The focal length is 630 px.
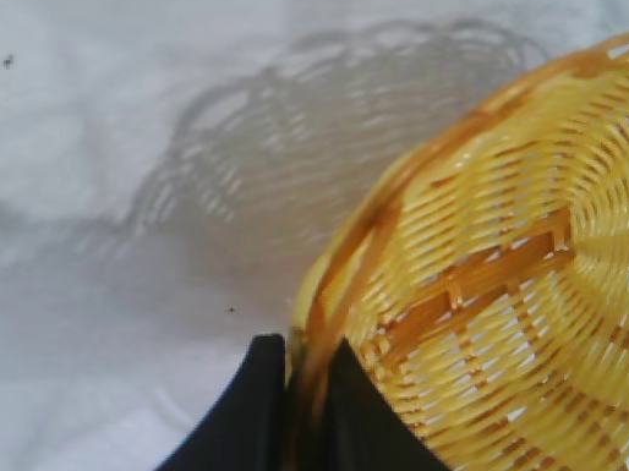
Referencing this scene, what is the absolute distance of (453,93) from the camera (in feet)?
0.71

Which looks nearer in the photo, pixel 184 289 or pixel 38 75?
pixel 38 75

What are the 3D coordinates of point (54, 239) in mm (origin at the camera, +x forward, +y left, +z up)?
(158, 65, -1)

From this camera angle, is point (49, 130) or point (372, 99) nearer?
point (49, 130)

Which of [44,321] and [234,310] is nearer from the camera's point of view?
[44,321]

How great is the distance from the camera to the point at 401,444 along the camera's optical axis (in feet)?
0.28

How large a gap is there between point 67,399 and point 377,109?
0.12m

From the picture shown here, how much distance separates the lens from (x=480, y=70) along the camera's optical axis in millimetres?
219

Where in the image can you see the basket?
(512, 316)

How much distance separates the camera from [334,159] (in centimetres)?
19.7

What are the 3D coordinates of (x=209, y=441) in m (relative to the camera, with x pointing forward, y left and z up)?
(0.083, 0.014, -0.027)

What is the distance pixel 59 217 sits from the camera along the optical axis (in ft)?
0.52

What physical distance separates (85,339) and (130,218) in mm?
35

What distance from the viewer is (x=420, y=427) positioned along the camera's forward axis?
0.606 ft

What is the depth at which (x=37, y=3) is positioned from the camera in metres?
0.14

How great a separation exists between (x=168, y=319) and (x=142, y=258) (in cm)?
2.0

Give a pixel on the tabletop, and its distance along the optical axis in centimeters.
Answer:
(47,207), 15.5 centimeters

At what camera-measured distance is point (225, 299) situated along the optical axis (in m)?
0.19

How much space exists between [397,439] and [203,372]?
114mm
